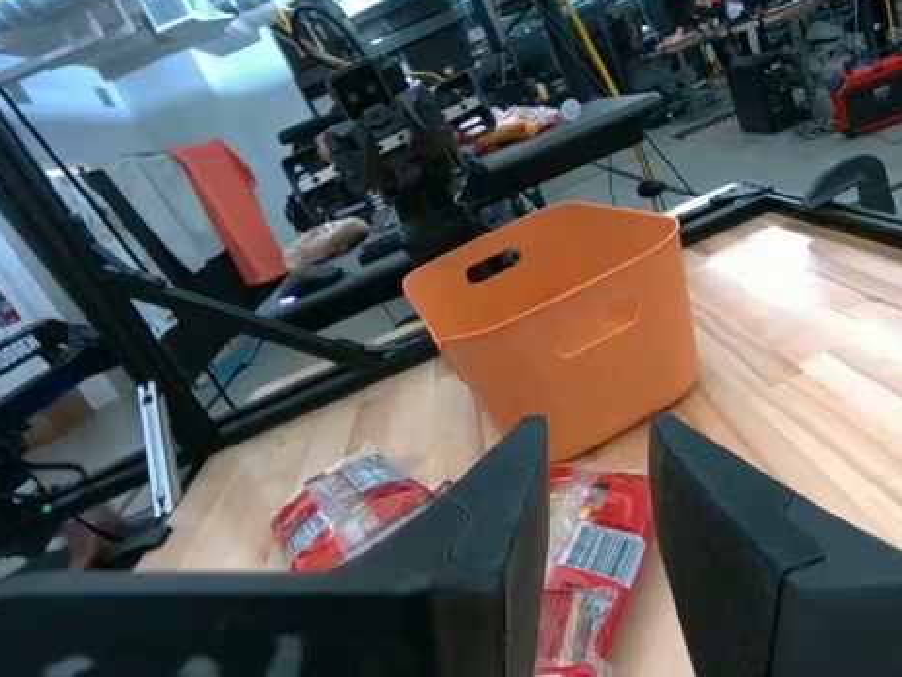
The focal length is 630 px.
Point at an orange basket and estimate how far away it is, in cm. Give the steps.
Position in the image: (553, 304)
Opposite edges: (464, 380), (680, 260)
Size in the image = √((680 - 464)² + (380 - 260)²) = 247 px
Physical size ≈ 16.4 cm
Depth = focal length × physical size / size in the image = 630 × 16.4 / 247 = 41.8 cm
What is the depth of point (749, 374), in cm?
45.5
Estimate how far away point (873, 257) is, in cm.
54.3
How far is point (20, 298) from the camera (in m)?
3.59
